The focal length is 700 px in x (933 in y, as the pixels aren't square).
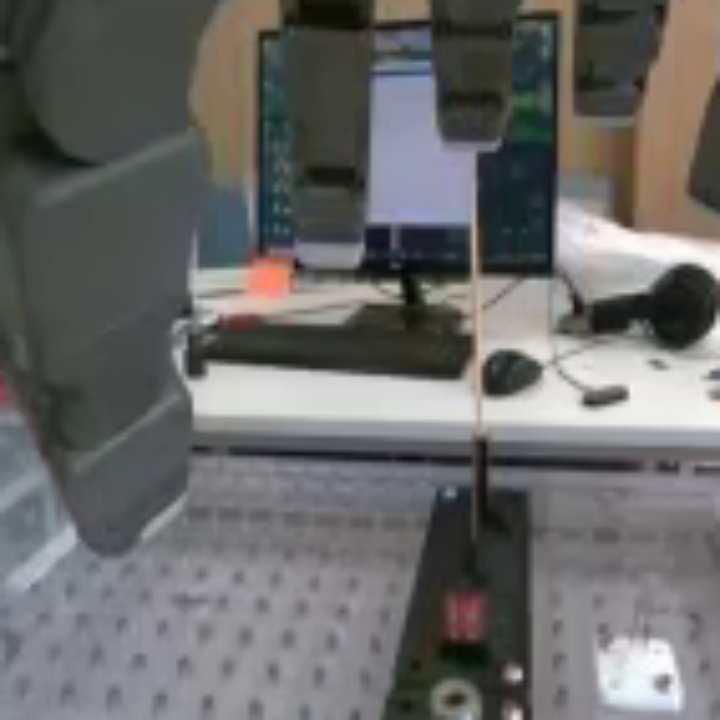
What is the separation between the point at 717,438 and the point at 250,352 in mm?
673

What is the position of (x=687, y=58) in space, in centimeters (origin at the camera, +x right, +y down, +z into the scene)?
(116.4, -81.4, 236.3)

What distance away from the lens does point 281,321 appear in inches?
50.28

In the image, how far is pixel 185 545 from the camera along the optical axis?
480 mm

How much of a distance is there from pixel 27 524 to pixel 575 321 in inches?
36.70

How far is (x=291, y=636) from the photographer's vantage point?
0.386 m

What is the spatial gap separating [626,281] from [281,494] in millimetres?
828

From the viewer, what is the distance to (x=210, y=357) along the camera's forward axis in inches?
43.60

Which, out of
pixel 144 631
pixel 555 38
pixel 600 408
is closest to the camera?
pixel 144 631

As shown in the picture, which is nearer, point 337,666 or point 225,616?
point 337,666

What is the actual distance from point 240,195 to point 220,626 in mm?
2433

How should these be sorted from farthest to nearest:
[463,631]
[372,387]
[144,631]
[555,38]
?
1. [555,38]
2. [372,387]
3. [144,631]
4. [463,631]

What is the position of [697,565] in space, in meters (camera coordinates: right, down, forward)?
(0.211, 0.097, 0.414)

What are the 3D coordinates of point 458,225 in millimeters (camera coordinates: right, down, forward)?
(166, -170, 1156)

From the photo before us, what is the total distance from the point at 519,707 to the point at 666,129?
246.6 cm

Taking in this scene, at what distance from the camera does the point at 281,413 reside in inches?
35.42

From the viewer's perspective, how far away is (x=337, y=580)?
1.416 feet

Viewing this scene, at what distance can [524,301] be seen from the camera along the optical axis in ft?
4.487

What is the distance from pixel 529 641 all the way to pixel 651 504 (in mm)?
186

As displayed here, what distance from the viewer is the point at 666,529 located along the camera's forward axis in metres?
0.453

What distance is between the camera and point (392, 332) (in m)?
1.149

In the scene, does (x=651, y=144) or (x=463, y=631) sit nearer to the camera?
(x=463, y=631)
